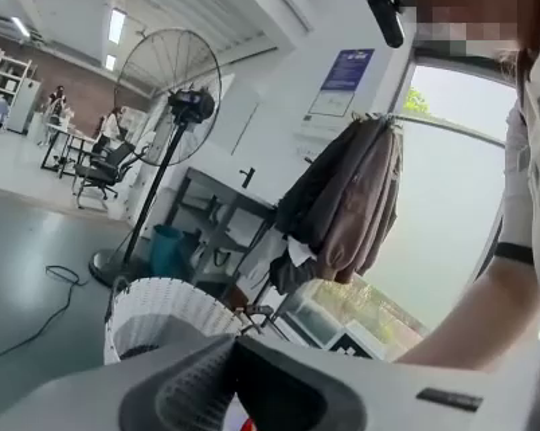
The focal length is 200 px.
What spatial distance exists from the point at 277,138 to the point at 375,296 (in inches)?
52.60

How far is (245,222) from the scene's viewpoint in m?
1.470

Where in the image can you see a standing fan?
(168,74)

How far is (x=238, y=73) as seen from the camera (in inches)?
94.68

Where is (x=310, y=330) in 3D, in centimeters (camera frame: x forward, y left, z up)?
(133.7, -31.9, -82.4)

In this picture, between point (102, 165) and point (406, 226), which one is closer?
point (406, 226)

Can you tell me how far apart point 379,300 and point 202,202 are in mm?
1596

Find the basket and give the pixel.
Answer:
[160,309]

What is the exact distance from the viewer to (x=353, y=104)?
125.9cm

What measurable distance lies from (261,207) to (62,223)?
140.6 cm

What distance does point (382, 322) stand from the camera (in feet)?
3.637

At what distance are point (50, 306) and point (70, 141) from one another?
3906 millimetres

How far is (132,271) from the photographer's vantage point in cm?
98.1

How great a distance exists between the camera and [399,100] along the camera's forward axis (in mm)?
1361

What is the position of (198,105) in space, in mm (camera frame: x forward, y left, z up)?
(909, 337, 556)

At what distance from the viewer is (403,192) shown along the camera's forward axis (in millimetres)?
1278

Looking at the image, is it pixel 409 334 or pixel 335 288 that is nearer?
pixel 409 334

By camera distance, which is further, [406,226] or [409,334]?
[406,226]

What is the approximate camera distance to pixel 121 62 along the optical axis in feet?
11.100
